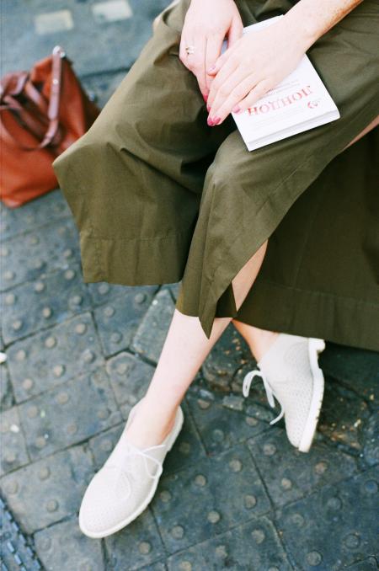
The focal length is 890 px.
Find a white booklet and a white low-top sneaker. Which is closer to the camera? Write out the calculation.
White booklet: pixel (286, 104), depth ≈ 110.2 cm
White low-top sneaker: pixel (125, 483), depth ≈ 133.4 cm
Comparison: 110.2 < 133.4
Answer: white booklet
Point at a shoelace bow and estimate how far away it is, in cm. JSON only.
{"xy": [266, 387], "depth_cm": 137.7}
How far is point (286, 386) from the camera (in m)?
1.351
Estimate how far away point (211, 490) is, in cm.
135.2
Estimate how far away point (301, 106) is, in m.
1.092
